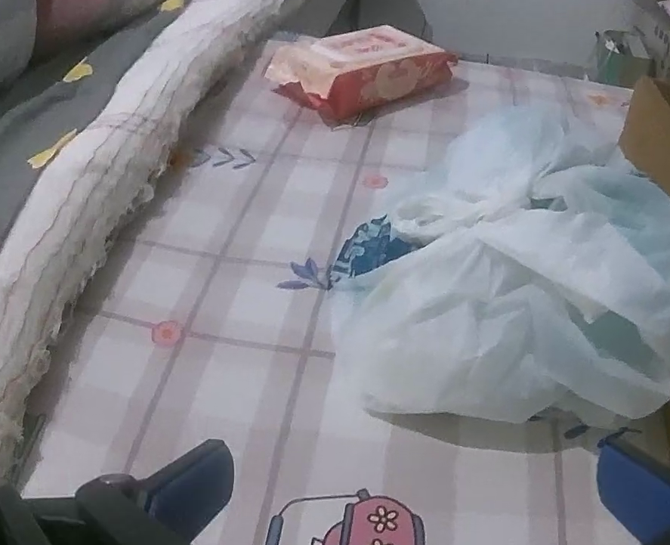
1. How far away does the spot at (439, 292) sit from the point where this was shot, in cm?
28 cm
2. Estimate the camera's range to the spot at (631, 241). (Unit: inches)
10 in
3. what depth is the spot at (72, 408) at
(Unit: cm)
30 cm
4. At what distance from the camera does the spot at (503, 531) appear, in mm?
249 mm
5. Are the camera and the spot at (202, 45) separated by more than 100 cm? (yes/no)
no
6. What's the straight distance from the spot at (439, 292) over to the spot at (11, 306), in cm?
25 cm
